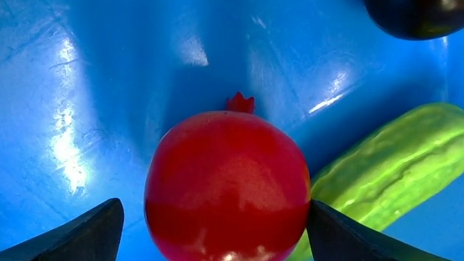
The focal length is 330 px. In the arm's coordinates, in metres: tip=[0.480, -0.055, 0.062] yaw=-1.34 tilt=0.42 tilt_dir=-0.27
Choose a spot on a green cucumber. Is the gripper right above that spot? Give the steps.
Green cucumber: at (394, 167)
Going straight down, the gripper lands at: (216, 208)
Gap right in the picture ≈ 0.094 m
Gap up in the picture ≈ 0.010 m
Picture right, in the arm's axes = (cos(yaw), sin(yaw)) = (cos(-1.34), sin(-1.34)) = (0.229, -0.973)
Picture up, in the arm's axes = (-sin(yaw), cos(yaw)) = (0.973, 0.229)
Move = gap right × picture right + gap up × picture up = 0.094 × (0.229, -0.973) + 0.010 × (0.973, 0.229) = (0.031, -0.089) m
New position = tip + move = (0.480, -0.055) + (0.031, -0.089) = (0.511, -0.144) m
Distance to move = √(0.031² + (-0.089)²) = 0.094 m
Lined up (within 0.02 m)? 0.094 ≥ 0.02, so no
